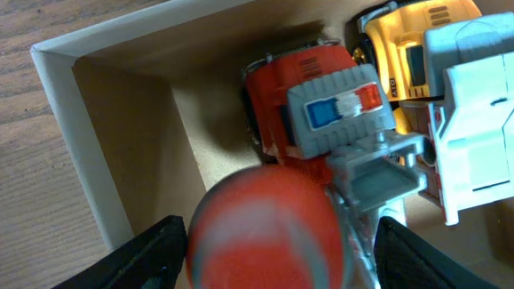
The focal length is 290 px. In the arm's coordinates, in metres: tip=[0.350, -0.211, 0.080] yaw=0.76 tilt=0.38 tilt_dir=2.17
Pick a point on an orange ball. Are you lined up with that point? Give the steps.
Orange ball: pixel (266, 241)
Spot straight below the gripper: (272, 231)
Gap right in the picture ≈ -0.002 m
Gap up in the picture ≈ 0.003 m
Picture right, in the arm's axes = (cos(yaw), sin(yaw)) = (cos(0.76), sin(0.76)) = (0.725, 0.689)
Picture up, in the arm's axes = (-sin(yaw), cos(yaw)) = (-0.689, 0.725)
Move = gap right × picture right + gap up × picture up = -0.002 × (0.725, 0.689) + 0.003 × (-0.689, 0.725) = (-0.004, 0.001) m
New position = tip + move = (0.350, -0.211) + (-0.004, 0.001) = (0.346, -0.210) m
Distance to move = √((-0.004)² + 0.001²) = 0.004 m
Lined up (within 0.02 m)? 0.004 < 0.02, so yes
